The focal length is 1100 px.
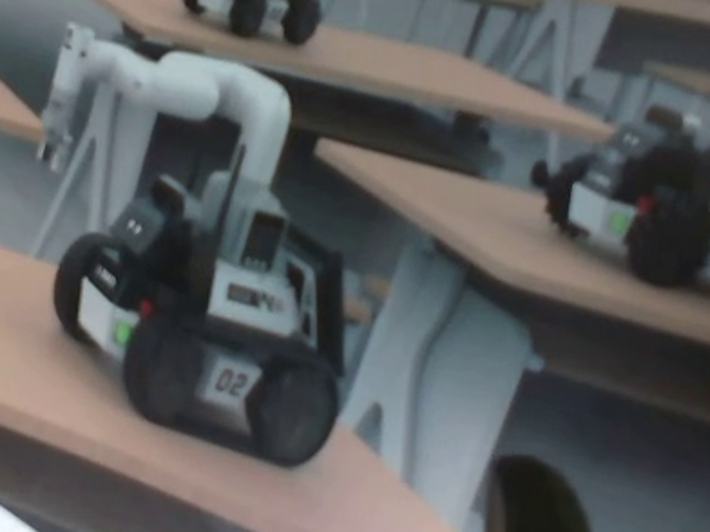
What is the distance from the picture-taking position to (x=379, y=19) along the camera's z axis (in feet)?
0.570

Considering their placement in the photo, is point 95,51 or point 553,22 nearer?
point 553,22

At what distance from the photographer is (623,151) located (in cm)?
15.3

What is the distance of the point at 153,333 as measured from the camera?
0.654 ft

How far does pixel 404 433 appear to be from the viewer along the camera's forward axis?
17.2 centimetres

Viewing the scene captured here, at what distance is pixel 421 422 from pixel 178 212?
60mm

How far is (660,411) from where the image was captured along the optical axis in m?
0.150

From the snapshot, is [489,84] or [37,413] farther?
[37,413]

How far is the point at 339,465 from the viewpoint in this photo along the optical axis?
0.585ft

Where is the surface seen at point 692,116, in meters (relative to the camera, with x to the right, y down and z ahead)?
(0.044, -0.020, 0.148)

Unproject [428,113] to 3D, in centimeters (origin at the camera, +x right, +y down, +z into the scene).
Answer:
(1.1, -2.3, 16.9)

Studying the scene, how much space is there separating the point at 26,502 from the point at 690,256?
0.453 feet

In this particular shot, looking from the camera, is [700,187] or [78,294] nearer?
[700,187]

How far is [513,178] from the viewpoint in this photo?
0.162m

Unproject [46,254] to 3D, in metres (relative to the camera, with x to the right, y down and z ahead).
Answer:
(-0.061, -0.002, 0.215)

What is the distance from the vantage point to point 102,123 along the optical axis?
206 millimetres

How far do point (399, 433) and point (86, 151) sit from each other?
0.084 m

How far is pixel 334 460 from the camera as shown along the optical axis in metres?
0.179

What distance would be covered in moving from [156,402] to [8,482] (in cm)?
4.4

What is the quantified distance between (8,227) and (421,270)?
3.76 inches
